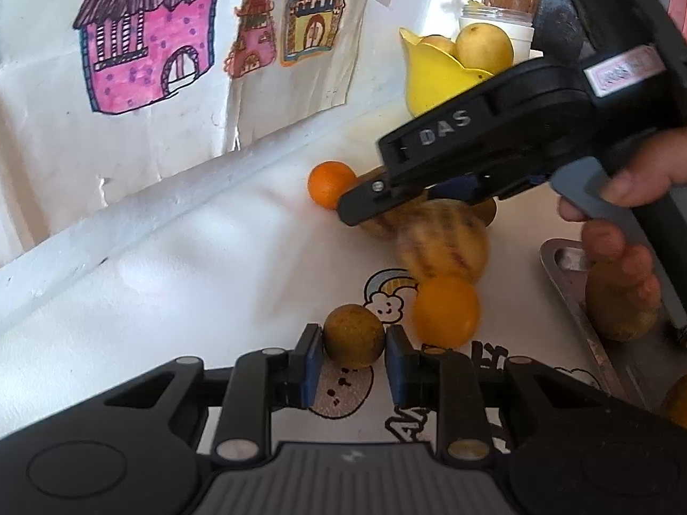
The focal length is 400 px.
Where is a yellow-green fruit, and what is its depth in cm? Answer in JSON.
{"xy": [445, 239], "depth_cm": 19.3}
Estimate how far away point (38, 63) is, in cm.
9.9
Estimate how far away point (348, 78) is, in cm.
35.3
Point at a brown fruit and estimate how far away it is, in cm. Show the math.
Position in the image: (353, 332)
Edges: (354, 304), (354, 369)
Size in the image = 369 - 304 = 65 px
Real size ≈ 2.5 cm
Depth = focal length * real size / size in the image = 400 * 2.5 / 65 = 15.4 cm
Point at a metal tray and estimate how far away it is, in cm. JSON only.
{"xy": [637, 371], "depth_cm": 19.3}
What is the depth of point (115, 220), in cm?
17.2
